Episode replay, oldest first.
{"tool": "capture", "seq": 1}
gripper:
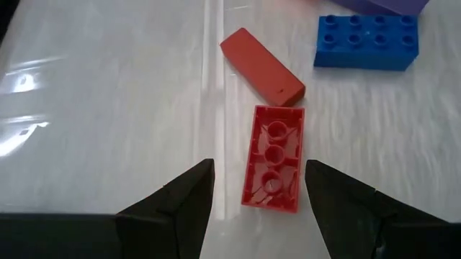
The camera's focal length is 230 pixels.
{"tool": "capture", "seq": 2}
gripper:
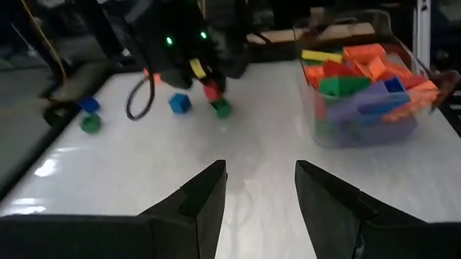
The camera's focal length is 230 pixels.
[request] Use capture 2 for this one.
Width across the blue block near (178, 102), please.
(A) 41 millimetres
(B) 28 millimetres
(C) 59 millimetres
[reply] A
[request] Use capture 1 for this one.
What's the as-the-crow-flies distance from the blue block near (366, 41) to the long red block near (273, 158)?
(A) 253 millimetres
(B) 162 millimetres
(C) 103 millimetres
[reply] C
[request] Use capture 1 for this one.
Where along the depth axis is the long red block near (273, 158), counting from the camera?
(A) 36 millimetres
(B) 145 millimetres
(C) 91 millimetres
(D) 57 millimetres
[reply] B
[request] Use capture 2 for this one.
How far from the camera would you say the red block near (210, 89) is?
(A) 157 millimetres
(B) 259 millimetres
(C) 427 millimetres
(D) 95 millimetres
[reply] C
